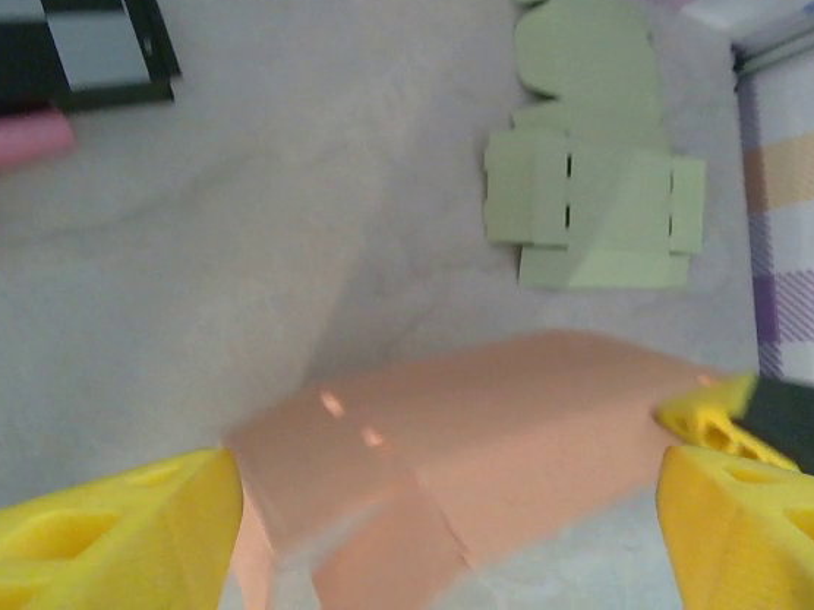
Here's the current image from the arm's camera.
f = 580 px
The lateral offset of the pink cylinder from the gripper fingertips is 231 mm left.
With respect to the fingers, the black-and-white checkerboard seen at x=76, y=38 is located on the left.
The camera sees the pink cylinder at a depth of 308 mm.
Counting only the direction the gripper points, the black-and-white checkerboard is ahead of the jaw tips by 268 mm.
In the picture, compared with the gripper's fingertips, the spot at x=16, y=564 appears lower.
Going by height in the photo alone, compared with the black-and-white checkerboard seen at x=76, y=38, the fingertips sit lower.
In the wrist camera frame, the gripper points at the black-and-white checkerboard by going up.
